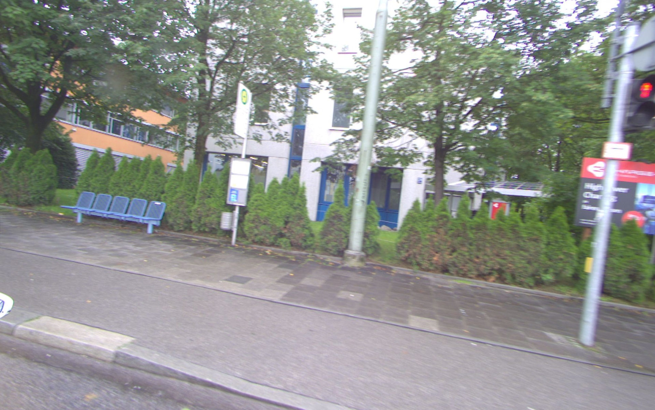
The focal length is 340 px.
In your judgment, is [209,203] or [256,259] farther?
[209,203]

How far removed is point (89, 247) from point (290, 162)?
11.9 meters

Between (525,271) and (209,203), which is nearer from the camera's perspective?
(525,271)

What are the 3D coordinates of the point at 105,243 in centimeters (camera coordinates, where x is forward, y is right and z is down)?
(690, -457, 58)

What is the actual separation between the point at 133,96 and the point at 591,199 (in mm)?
10601

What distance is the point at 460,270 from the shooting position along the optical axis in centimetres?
676

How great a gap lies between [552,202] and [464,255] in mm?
5130

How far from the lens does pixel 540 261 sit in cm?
639

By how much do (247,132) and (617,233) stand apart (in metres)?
7.77

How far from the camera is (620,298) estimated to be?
6.24m

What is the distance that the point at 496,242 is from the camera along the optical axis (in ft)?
21.4

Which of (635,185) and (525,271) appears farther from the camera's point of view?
(635,185)

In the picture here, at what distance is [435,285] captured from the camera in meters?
6.21

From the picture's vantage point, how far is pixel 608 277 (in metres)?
6.17

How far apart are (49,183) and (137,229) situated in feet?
11.3

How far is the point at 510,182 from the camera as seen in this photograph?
21.1m

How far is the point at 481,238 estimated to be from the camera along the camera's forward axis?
6617 millimetres

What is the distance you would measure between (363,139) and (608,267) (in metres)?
5.07

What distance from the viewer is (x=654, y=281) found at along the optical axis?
20.6ft

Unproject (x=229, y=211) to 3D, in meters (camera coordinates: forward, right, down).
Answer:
(8.05, -2.39, -0.07)

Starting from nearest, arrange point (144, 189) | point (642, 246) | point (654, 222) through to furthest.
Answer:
point (642, 246)
point (654, 222)
point (144, 189)

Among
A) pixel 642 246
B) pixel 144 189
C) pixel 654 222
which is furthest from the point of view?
pixel 144 189

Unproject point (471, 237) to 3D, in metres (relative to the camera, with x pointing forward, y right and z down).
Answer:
(6.61, 2.79, 0.44)
